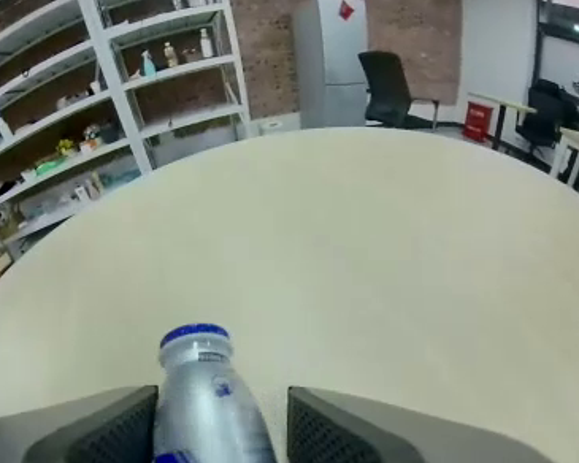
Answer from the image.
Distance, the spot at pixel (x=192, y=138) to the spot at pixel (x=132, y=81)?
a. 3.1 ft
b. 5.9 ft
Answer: a.
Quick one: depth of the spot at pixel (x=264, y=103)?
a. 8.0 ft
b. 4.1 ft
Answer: a.
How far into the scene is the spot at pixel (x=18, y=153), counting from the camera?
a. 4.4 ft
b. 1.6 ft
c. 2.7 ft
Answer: a.
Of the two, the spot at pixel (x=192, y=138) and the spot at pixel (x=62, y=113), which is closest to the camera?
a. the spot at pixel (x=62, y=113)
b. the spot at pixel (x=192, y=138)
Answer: a.
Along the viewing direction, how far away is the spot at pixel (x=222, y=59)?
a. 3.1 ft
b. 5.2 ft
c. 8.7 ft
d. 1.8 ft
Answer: b.
